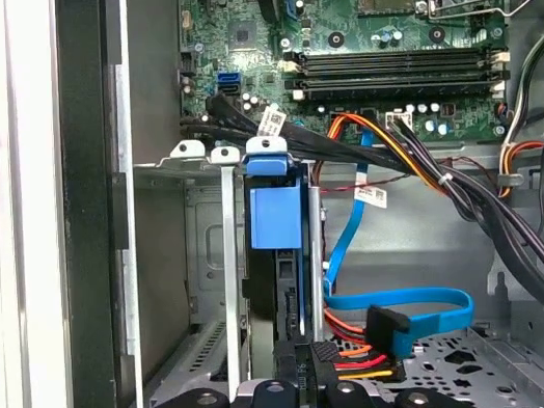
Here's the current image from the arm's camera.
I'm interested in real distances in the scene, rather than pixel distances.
Query: Find the distance between the spot at pixel x=520, y=385 and the spot at pixel x=419, y=41.
Result: 24.1 cm
Query: Let me know the depth of the spot at pixel x=520, y=385.
Result: 23.2 cm
Query: Of the two, the spot at pixel x=177, y=381 and the spot at pixel x=326, y=90, which one is farther back?
Result: The spot at pixel x=326, y=90
Query: Can you tell how far the spot at pixel x=365, y=357 is from the camera?
Result: 17.4 cm
Query: Please report the distance between the lens and the spot at pixel x=218, y=242.
Result: 33.6 cm
Query: Between the spot at pixel x=218, y=242 and the spot at pixel x=177, y=381, how far is it?
Result: 13.4 cm
Query: the spot at pixel x=419, y=41 further than 14 cm from cam
Result: Yes
